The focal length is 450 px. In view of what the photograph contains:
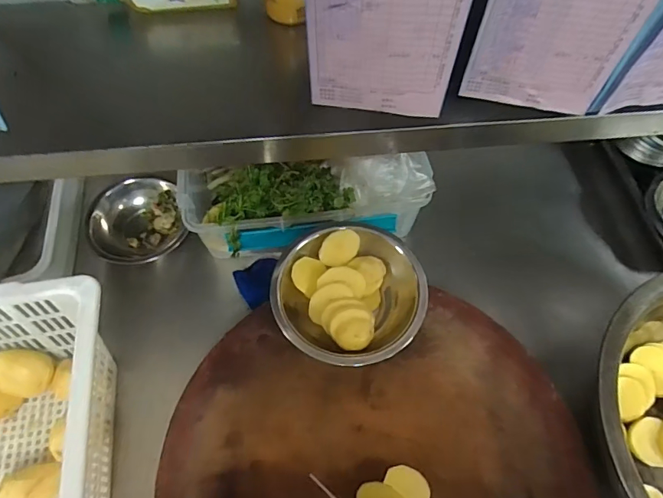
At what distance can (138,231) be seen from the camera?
2.480ft

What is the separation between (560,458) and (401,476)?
189 millimetres

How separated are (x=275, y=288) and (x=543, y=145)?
56.0 centimetres

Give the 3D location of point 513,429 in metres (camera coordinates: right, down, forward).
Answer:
(0.217, 0.216, 0.538)

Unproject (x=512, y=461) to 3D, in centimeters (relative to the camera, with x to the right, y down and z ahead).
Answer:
(20.9, 24.5, 51.9)

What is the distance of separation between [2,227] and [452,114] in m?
0.627

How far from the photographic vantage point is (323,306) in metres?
0.577

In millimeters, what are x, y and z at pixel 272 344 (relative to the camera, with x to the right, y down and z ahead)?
(-76, 123, 580)

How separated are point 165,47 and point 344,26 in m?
0.329

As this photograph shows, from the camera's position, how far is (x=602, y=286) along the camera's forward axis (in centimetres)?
73.5

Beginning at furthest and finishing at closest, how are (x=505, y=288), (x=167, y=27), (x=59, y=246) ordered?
(x=505, y=288), (x=59, y=246), (x=167, y=27)

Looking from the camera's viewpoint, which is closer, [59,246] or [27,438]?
[27,438]

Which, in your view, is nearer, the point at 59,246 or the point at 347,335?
the point at 347,335

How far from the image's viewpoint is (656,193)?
29.95 inches

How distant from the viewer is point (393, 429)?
533mm

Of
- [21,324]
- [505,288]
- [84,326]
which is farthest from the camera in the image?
[505,288]

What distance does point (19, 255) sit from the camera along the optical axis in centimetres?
67.2

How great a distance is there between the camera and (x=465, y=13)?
0.359 metres

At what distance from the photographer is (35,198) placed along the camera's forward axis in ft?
2.375

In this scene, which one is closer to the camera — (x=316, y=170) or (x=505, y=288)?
(x=316, y=170)

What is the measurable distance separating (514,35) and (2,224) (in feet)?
2.285

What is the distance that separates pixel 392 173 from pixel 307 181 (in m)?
0.120

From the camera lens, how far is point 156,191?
30.20 inches
